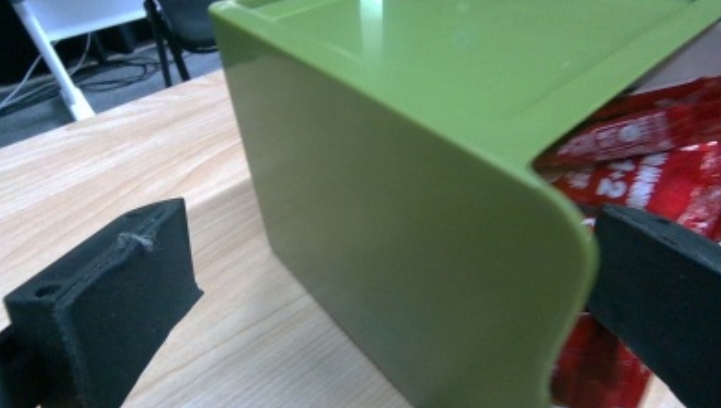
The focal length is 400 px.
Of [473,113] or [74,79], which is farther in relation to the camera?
[74,79]

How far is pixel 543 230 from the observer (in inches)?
2.79

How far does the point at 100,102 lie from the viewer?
1.515m

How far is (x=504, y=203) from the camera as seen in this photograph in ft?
0.245

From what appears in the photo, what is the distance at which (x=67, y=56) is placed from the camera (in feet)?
5.257

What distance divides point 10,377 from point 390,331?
0.111m

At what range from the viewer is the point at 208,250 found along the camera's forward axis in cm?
22.5

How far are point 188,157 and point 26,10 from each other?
1.460m

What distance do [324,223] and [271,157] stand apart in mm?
36

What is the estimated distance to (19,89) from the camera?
59.20 inches

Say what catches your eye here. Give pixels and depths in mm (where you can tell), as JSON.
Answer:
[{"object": "green lid", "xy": [401, 166], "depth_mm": 94}, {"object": "red packets", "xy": [659, 166]}]

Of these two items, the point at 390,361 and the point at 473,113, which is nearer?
the point at 473,113

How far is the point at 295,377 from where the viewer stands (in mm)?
173

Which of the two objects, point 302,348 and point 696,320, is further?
point 302,348

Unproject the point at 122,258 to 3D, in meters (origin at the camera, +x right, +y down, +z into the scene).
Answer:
(-0.040, 0.009, 0.065)

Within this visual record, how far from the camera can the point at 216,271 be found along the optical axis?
8.45 inches

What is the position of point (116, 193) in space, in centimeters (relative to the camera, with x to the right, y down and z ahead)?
(-16.3, -0.7, 26.1)

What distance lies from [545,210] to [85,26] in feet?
5.806
